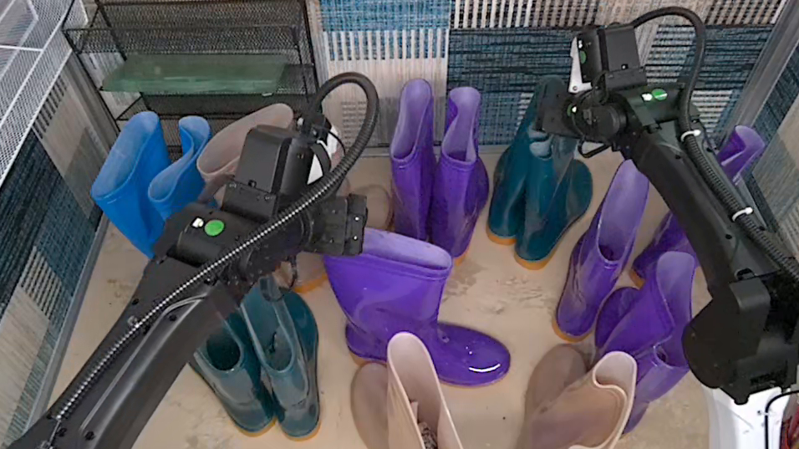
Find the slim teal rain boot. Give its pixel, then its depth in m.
(233, 369), 0.663 m
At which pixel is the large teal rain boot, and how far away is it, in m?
(290, 365), 0.663 m
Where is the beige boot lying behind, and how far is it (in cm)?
(593, 401), 65.3 cm
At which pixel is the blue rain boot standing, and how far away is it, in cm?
(133, 163), 84.4 cm
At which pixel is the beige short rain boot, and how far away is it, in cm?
(400, 398), 63.9 cm
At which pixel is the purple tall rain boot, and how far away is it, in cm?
(413, 162), 86.4 cm
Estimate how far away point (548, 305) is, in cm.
101.1
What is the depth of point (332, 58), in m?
1.117
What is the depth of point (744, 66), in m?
1.140
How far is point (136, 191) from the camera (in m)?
0.839
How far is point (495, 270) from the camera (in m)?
1.052
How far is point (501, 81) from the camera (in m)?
1.165
